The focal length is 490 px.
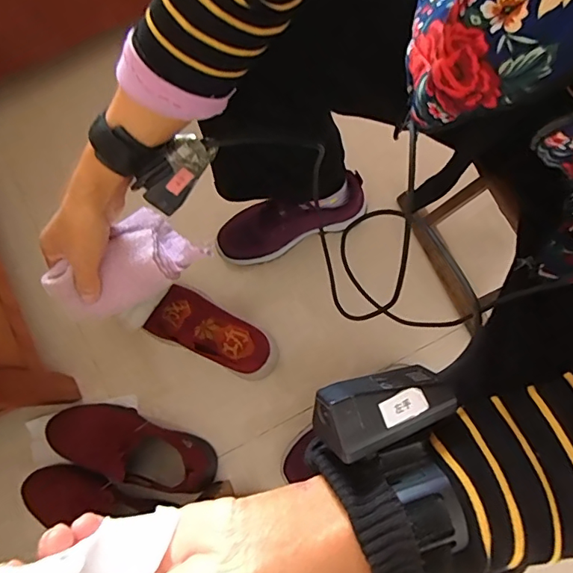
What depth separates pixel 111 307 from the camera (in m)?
0.486

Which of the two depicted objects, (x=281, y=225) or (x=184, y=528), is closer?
(x=184, y=528)

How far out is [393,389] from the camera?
9.26 inches

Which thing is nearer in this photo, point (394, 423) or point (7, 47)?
point (394, 423)

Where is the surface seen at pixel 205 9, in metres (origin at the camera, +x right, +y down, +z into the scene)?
(-0.051, -0.174, 0.307)

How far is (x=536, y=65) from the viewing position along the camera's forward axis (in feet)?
0.773

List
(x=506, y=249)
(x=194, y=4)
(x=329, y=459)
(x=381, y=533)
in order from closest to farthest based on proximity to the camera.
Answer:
1. (x=381, y=533)
2. (x=329, y=459)
3. (x=194, y=4)
4. (x=506, y=249)

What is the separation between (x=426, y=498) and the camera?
221mm

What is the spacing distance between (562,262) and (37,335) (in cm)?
71.5

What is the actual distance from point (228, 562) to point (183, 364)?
576 mm

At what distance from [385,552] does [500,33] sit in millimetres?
248

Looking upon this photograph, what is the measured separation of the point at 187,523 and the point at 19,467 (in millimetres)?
620

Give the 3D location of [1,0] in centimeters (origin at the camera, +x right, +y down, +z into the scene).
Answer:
(-38.8, -39.0, 66.9)

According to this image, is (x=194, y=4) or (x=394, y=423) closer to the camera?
(x=394, y=423)

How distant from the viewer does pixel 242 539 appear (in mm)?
213

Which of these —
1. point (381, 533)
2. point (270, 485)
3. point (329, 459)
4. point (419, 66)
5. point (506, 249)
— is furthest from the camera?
point (506, 249)

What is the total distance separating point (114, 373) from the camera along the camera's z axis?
29.43 inches

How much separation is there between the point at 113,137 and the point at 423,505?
1.052ft

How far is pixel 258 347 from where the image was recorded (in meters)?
0.694

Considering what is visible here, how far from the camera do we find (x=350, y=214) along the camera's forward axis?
2.441 feet

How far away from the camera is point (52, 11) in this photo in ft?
2.354

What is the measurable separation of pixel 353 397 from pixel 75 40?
0.787 meters

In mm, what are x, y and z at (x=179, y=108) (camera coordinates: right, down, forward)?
(-76, -127, 349)
